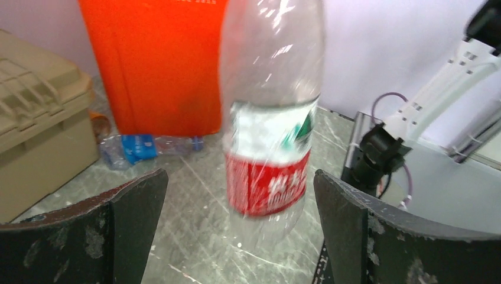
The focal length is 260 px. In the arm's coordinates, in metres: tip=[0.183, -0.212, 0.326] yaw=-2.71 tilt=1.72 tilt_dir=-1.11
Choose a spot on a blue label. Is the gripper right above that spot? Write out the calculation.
Blue label: at (138, 144)
Where the gripper would land: (236, 187)
Error right in the picture ~ -0.175 m
Error up in the picture ~ 0.265 m
Picture right, in the arm's axes = (cos(yaw), sin(yaw)) = (cos(-2.71), sin(-2.71)) = (-0.908, -0.418)
Picture up, in the arm's axes = (-sin(yaw), cos(yaw)) = (0.418, -0.908)
Move = error right * picture right + error up * picture up = -0.175 * (-0.908, -0.418) + 0.265 * (0.418, -0.908) = (0.270, -0.167) m
Goal = tip + move = (0.183, -0.212) + (0.270, -0.167) = (0.453, -0.379) m
Distance to move = sqrt(0.270**2 + (-0.167)**2) = 0.317 m
Lined up (within 0.02 m)? 0.317 >= 0.02, so no
